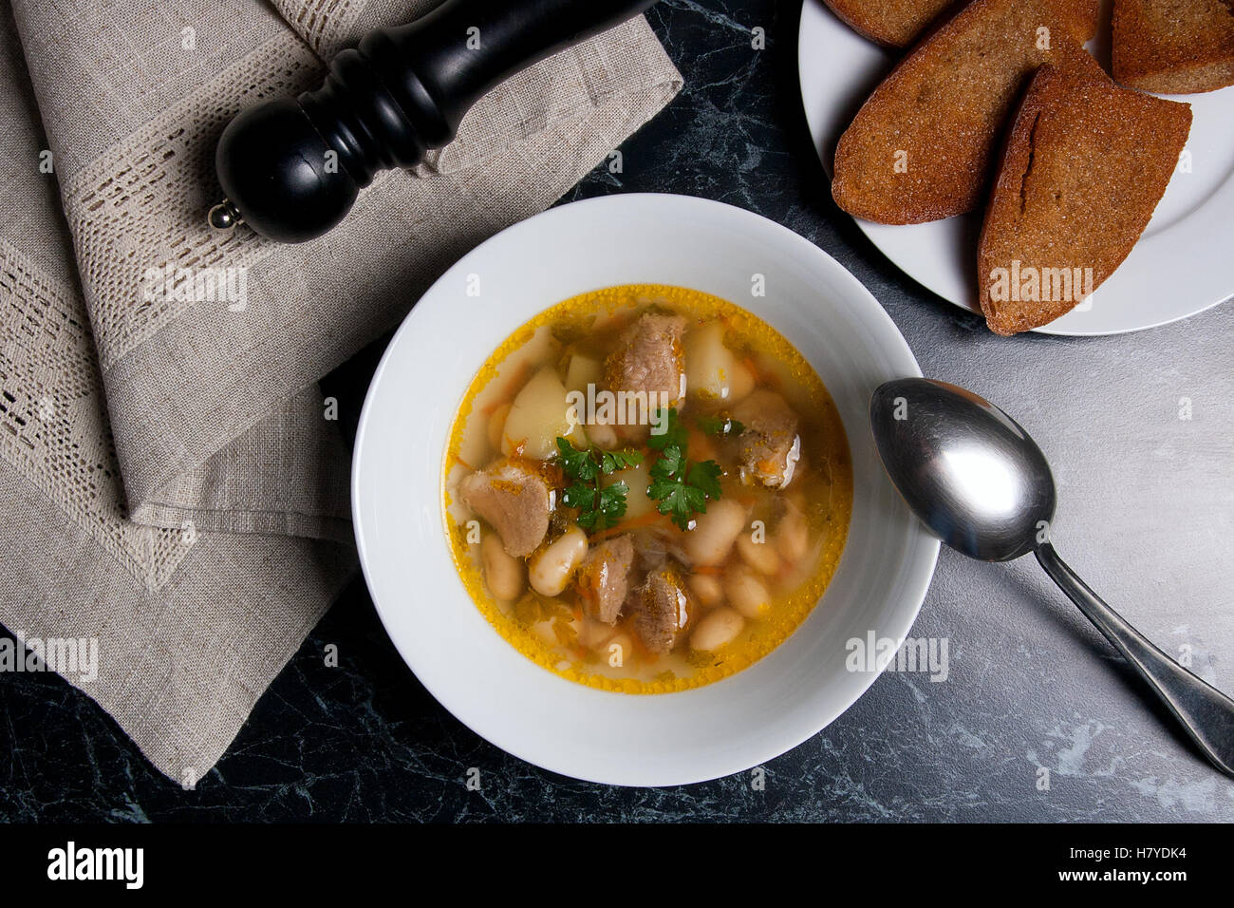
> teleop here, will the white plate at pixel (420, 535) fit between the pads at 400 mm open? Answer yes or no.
Yes
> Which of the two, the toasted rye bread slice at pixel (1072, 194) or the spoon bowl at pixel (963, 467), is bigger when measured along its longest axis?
toasted rye bread slice
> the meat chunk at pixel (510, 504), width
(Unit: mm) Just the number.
25
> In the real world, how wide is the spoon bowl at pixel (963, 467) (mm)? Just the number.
45
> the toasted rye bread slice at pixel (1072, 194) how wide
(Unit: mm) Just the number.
55
